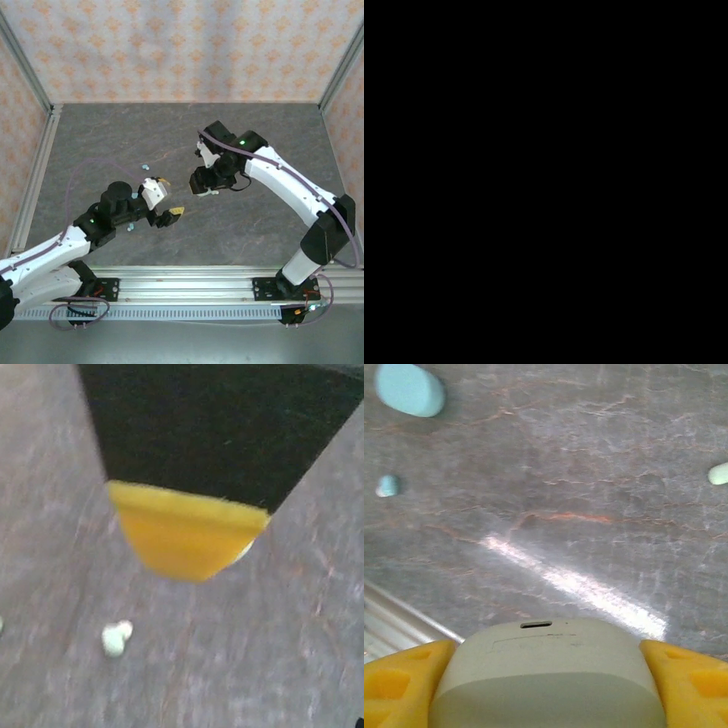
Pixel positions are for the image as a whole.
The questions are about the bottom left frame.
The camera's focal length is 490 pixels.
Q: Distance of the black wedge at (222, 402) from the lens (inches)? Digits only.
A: 3.6
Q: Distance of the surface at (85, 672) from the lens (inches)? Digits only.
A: 12.7
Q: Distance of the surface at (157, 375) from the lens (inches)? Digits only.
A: 3.6
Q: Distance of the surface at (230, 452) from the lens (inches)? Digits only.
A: 3.8
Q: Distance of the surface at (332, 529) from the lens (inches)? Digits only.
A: 16.7
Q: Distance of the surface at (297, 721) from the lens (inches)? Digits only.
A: 11.7
